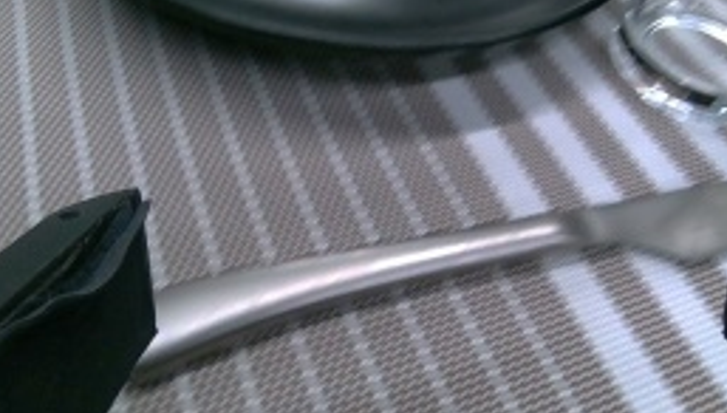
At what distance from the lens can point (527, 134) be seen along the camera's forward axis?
0.591 feet

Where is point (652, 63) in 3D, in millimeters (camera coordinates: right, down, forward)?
(90, -44, 186)

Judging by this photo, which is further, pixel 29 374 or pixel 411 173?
pixel 411 173

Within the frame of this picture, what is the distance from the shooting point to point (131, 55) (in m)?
0.19

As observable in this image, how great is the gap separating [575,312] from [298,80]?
103 mm

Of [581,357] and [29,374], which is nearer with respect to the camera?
[29,374]

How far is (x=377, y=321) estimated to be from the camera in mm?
143

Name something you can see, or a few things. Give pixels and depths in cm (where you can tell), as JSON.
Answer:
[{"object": "empty glass", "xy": [719, 41]}, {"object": "silver knife", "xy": [465, 253], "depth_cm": 15.0}]

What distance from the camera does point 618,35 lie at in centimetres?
20.2

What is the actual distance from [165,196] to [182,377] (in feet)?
0.16

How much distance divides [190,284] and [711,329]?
0.406 feet

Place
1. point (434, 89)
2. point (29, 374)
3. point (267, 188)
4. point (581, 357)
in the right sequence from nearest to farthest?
point (29, 374) < point (581, 357) < point (267, 188) < point (434, 89)

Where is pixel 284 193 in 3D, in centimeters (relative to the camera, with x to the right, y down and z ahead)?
(-2.1, -0.3, 16.2)

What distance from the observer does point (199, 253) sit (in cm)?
15.0

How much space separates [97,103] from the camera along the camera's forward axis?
6.96 inches

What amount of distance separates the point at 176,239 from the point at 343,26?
87 mm

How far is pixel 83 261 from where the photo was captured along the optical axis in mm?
75

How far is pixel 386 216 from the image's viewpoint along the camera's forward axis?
0.525 ft
